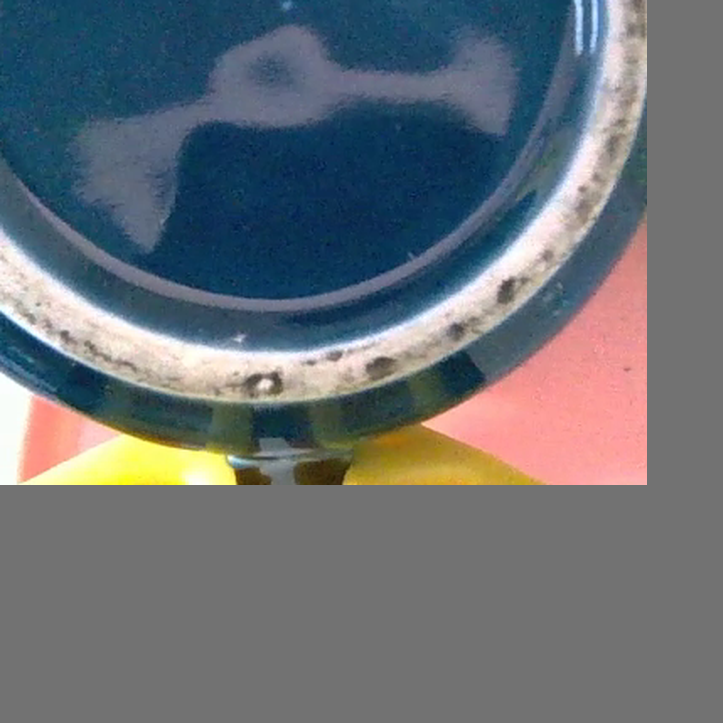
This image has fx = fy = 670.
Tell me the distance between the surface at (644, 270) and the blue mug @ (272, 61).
~0.109 m
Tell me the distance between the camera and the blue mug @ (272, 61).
~0.060 m
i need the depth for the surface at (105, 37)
~0.059 m
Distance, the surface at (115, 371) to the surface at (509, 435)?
~0.106 m
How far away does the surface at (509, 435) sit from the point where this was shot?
~0.142 m
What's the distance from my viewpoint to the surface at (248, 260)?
~0.061 m
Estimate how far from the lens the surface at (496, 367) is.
~0.063 m
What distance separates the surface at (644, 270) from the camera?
~0.141 m
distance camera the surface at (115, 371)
~0.056 m
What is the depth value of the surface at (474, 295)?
~0.059 m
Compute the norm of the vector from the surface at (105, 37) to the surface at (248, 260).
~0.025 m
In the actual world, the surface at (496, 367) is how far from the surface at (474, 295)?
~0.008 m
